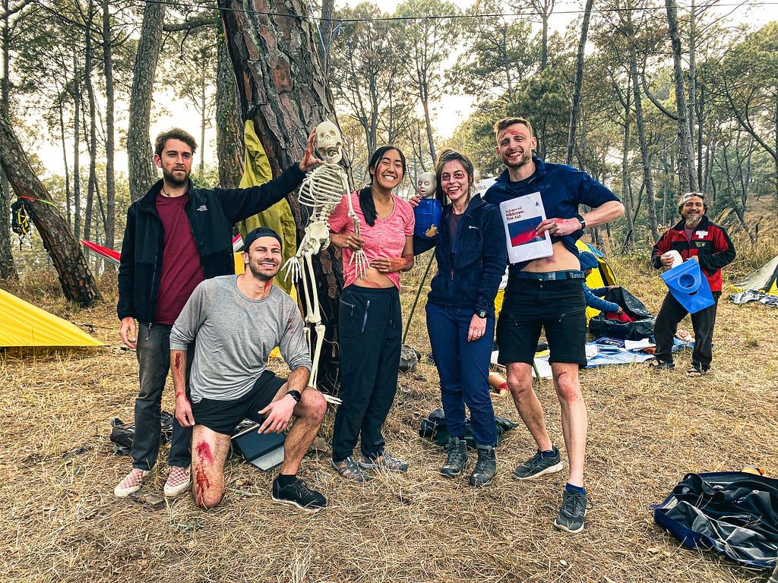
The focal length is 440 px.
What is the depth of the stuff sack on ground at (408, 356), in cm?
451.2
